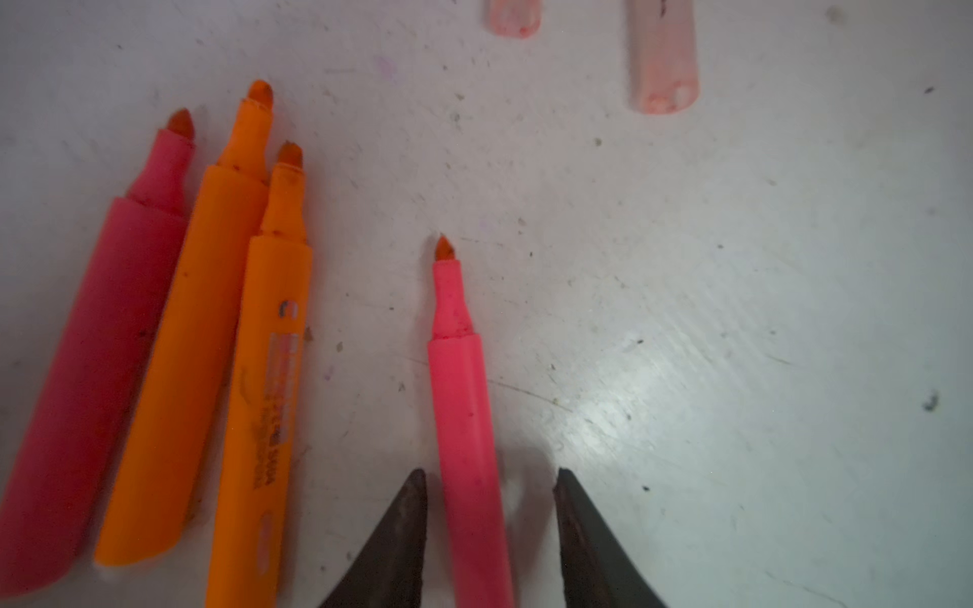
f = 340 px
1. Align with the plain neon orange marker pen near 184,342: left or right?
left
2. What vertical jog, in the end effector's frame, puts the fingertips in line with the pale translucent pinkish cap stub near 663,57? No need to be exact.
up by 0.10 m
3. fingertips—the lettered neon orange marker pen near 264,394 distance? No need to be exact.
0.06 m
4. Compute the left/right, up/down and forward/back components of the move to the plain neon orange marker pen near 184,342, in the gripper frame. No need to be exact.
left by 0.08 m / up by 0.04 m / forward by 0.01 m
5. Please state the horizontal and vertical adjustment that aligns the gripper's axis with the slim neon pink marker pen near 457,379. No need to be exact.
left by 0.01 m / up by 0.03 m
